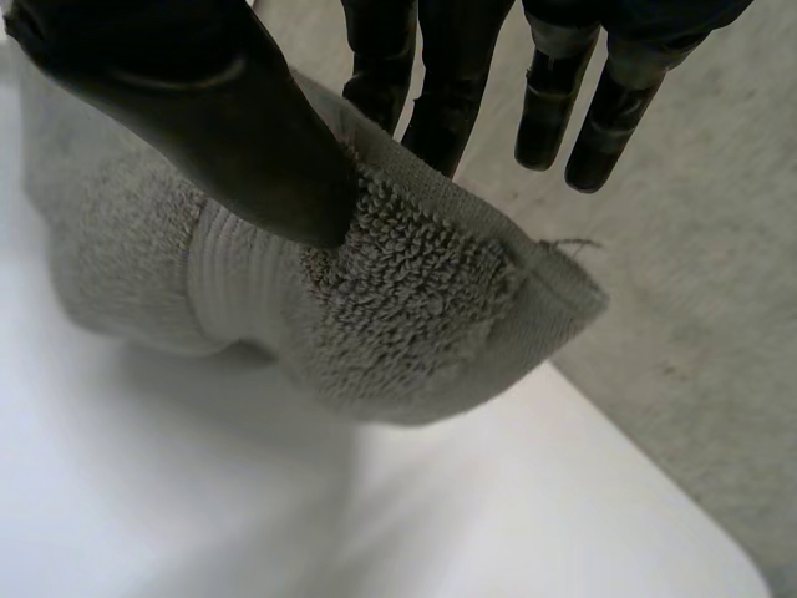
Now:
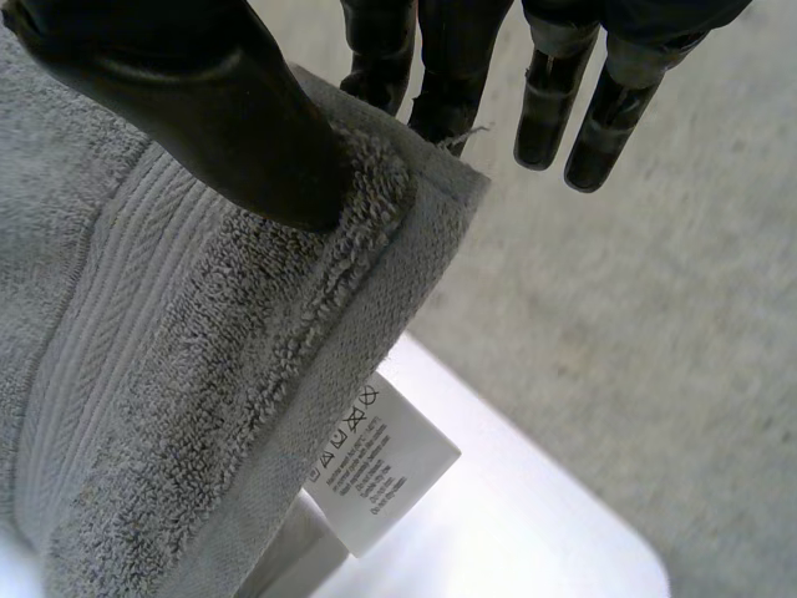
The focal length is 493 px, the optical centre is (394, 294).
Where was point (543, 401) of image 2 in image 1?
[644, 400]
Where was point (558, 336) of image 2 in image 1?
[668, 335]
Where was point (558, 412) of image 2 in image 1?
[660, 413]
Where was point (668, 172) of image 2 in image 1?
out of view
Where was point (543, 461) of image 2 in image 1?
[639, 460]
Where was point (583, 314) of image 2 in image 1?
[699, 314]
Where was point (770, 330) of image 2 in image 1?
out of view
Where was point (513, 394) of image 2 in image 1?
[612, 389]
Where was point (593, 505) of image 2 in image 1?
[690, 510]
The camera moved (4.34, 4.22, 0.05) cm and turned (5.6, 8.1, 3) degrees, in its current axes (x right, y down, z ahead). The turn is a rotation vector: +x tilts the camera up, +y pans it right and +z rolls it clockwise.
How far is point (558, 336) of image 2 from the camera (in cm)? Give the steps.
Same point in image 1: (668, 335)
Lens distortion: small
With the camera's turn undone = (668, 335) rotated by (-5.6, -8.1, -3) degrees = (588, 368)
Shift in y = 368 - 336 = 32 px
Pixels from centre = 368 - 294 = 74 px
Depth = (focal length * move down - pixels from centre * move ahead) / shift = (493 * 4.22 - 74 * 0.05) / 32 = (2080.46 - 3.7) / 32 = 2076.76 / 32 = 64.9 cm
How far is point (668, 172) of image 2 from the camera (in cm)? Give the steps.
Same point in image 1: out of view, so can't triangulate
Depth ~ 59.5 cm
